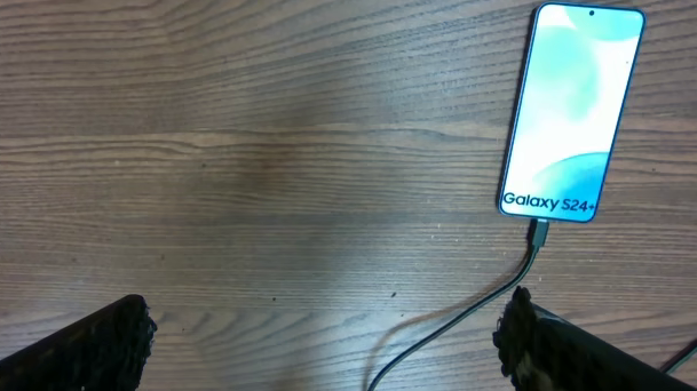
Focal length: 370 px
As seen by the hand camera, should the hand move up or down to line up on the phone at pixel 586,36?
up
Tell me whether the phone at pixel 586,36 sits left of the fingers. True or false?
False
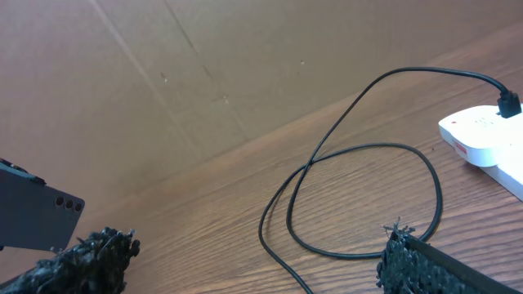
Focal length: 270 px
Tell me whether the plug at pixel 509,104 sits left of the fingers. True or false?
False
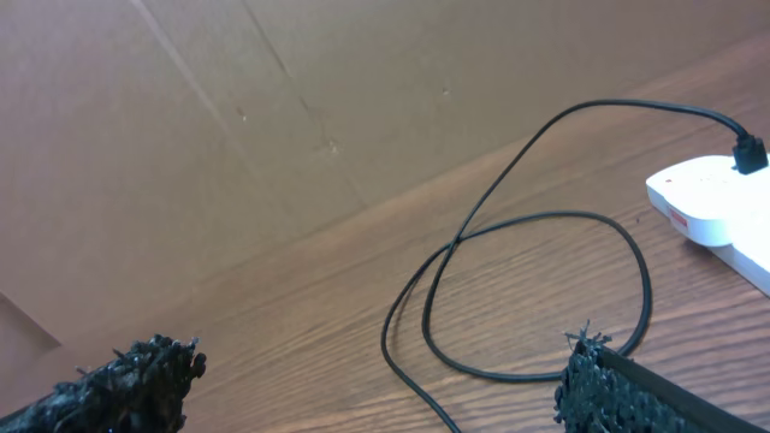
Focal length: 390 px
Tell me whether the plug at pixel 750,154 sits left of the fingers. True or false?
False
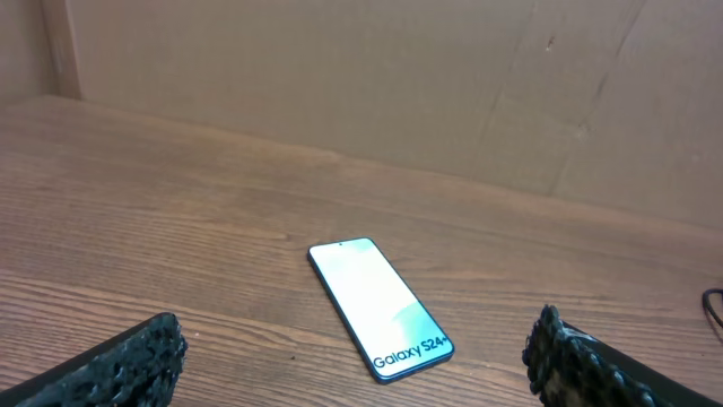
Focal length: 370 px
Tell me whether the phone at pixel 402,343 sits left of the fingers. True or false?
False
